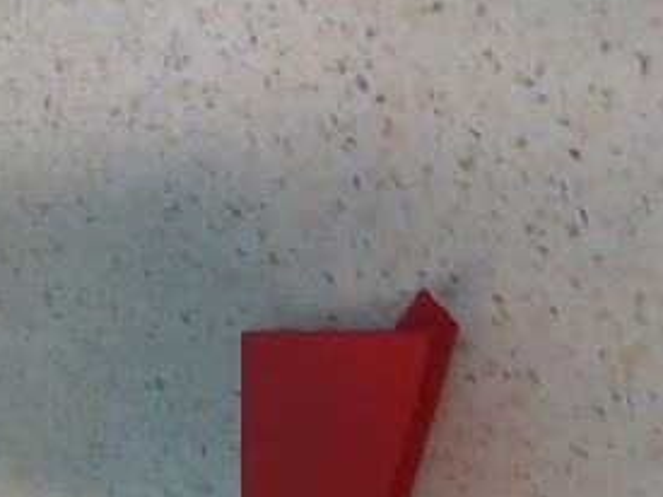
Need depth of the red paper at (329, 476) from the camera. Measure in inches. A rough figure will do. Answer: about 10 inches
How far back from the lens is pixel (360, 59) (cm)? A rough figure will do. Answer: about 25 centimetres
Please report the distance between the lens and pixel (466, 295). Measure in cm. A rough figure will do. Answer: about 23 centimetres
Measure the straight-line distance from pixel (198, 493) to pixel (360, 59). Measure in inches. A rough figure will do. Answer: about 6 inches
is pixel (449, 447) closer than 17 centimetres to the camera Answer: nope
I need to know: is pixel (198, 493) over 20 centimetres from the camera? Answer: yep
